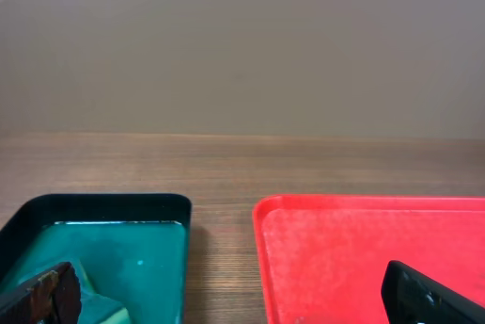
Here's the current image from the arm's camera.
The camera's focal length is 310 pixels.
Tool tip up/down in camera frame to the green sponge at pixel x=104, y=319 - down
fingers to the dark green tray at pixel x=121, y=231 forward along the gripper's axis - 214 millimeters
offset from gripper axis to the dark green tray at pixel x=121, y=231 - 127 millimeters left / 145 millimeters down
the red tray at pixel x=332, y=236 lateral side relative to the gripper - right
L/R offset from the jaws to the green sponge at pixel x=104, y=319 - 94 millimeters left
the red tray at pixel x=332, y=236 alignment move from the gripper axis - 119 millimeters right / 156 millimeters down
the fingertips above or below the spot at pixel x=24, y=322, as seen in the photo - above
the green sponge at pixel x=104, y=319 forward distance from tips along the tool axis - 84 millimeters
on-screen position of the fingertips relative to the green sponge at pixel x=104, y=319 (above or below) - above
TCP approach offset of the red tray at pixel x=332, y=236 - 218 millimeters
